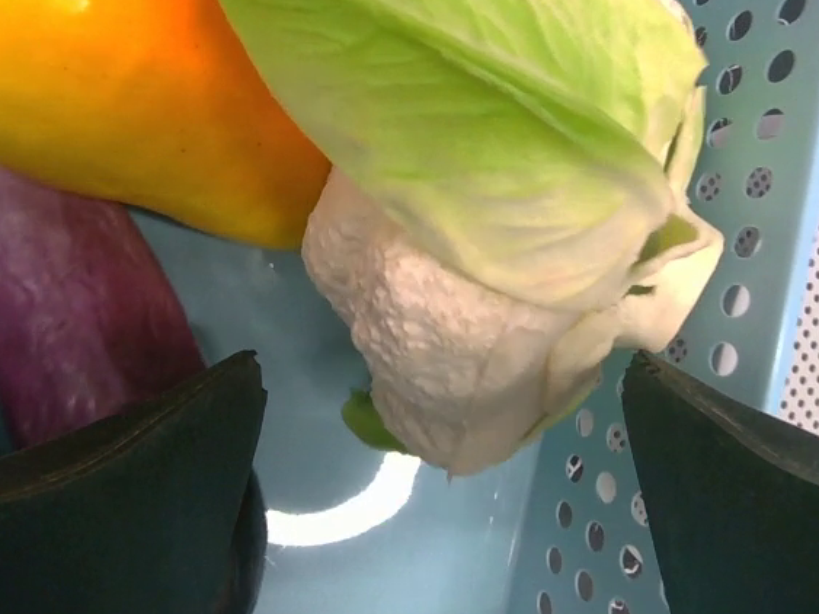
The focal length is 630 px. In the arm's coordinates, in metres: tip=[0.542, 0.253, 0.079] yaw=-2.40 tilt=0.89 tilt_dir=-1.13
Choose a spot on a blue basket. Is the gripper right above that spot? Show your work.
Blue basket: at (514, 544)
Spot straight below the gripper: (441, 362)
Error right in the image ~ 0.046 m
Error up in the image ~ -0.074 m
Image right, in the arm's axes = (cos(yaw), sin(yaw)) = (cos(-2.40), sin(-2.40)) = (-0.737, -0.675)
Image up, in the arm's axes = (-sin(yaw), cos(yaw)) = (0.675, -0.737)
Move = error right * image right + error up * image up = 0.046 * (-0.737, -0.675) + (-0.074) * (0.675, -0.737) = (-0.084, 0.023) m
New position = tip + move = (0.542, 0.253) + (-0.084, 0.023) = (0.458, 0.276) m
Length of the move = sqrt((-0.084)**2 + 0.023**2) = 0.087 m
Lined up (within 0.02 m)? 0.087 >= 0.02, so no
